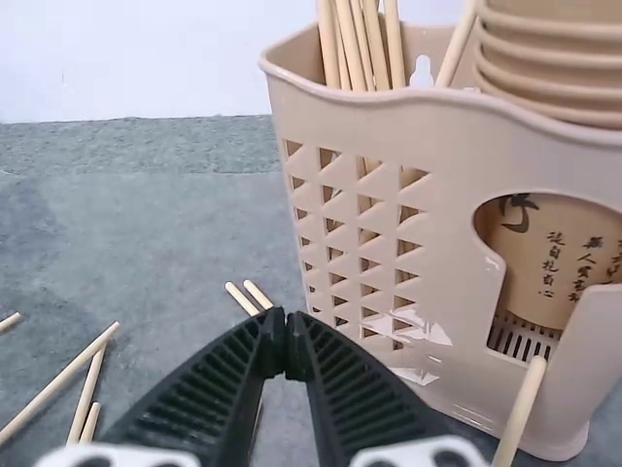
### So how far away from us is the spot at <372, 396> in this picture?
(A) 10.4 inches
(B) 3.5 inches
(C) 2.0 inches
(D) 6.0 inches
(B) 3.5 inches

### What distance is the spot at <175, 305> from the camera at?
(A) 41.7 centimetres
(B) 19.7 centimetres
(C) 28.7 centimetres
(C) 28.7 centimetres

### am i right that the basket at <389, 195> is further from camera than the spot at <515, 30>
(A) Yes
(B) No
(A) Yes

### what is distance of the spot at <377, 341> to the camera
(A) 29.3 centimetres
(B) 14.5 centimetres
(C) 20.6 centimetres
(C) 20.6 centimetres

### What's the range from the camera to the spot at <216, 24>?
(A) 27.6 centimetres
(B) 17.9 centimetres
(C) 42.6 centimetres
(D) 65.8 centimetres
(C) 42.6 centimetres

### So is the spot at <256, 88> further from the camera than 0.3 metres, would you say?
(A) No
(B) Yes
(B) Yes

